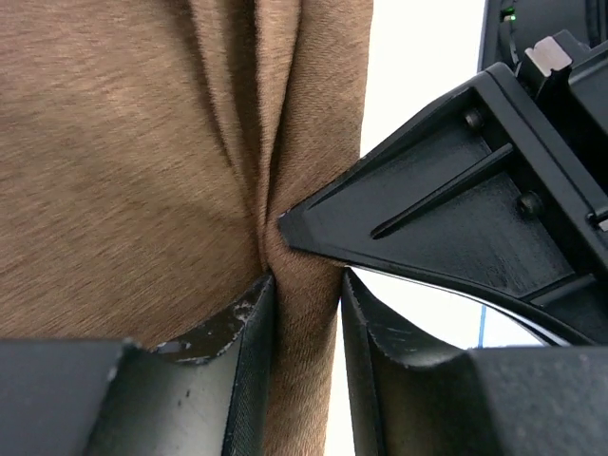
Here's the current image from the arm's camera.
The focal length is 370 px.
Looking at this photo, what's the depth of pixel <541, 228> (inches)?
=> 4.1
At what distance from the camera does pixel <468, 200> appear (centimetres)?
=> 11.3
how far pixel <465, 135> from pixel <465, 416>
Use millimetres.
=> 97
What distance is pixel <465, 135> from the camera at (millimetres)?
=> 116
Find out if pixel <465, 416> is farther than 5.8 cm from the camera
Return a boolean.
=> False
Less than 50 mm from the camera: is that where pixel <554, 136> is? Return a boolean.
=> False
